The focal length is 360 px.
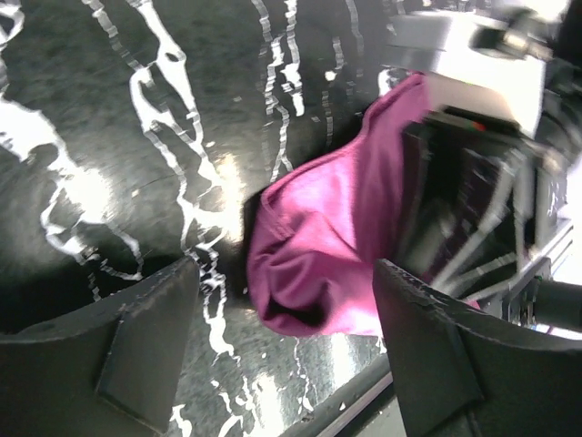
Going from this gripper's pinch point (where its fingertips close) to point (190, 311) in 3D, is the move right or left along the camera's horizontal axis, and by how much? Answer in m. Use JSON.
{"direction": "left", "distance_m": 0.037}

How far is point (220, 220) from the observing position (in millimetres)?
165

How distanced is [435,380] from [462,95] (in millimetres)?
150

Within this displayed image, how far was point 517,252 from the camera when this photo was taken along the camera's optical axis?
203 mm

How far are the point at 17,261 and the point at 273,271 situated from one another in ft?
0.33

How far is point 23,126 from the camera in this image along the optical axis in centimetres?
11.3

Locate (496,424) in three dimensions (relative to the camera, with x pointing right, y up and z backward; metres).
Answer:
(0.039, -0.039, -0.068)

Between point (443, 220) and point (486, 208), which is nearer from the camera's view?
point (486, 208)

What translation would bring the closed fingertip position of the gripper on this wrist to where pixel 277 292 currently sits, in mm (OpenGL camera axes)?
(-5, -15, -22)

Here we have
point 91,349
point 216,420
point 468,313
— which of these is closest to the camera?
point 91,349

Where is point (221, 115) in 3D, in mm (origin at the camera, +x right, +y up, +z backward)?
(-32, 49, -161)

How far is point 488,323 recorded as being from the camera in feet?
0.27

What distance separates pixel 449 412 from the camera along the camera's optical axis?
8.2 centimetres

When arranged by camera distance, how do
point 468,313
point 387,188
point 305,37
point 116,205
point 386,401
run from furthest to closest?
point 386,401
point 387,188
point 305,37
point 116,205
point 468,313

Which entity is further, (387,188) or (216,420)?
(387,188)

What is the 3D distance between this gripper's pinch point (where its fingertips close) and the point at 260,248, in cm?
3.0

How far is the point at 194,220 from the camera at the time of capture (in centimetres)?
15.6

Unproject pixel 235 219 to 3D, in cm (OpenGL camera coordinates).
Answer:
(-2.7, 0.1, -17.0)

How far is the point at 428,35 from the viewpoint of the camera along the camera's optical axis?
152 mm

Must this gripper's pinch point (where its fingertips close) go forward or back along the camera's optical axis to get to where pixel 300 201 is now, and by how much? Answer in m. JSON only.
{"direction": "forward", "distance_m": 0.042}

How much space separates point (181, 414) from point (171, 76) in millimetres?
146

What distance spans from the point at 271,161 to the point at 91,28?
92 mm

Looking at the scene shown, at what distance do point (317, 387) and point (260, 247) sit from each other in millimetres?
105

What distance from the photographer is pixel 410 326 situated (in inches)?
4.20

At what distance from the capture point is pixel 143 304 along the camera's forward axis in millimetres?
92

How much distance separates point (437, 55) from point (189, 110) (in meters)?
0.11

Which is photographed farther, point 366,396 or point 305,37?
point 366,396
